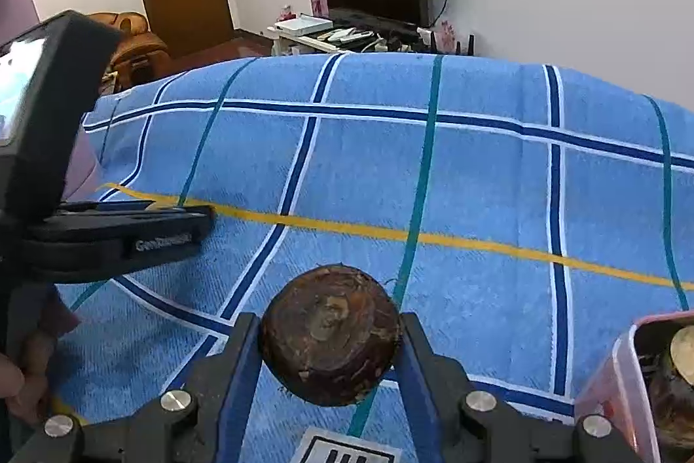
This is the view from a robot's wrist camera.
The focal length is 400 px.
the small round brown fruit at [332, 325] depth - 10 centimeters
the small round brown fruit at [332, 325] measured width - 4 centimeters
